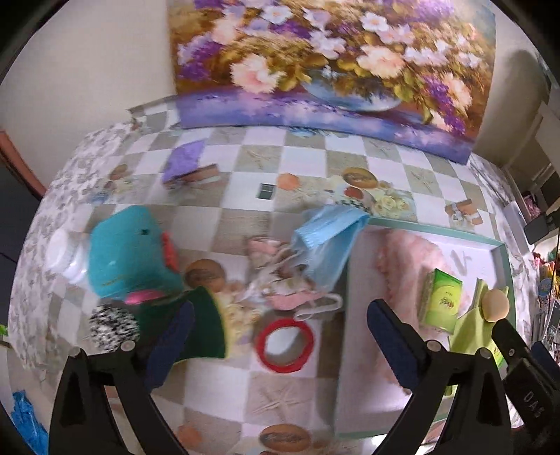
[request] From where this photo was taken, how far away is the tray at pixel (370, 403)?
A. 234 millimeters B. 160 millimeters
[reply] B
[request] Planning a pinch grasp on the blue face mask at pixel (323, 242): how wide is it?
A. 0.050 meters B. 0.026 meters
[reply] A
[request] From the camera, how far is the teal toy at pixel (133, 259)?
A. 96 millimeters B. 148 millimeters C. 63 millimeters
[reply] B
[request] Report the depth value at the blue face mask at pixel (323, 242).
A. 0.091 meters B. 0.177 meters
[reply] B
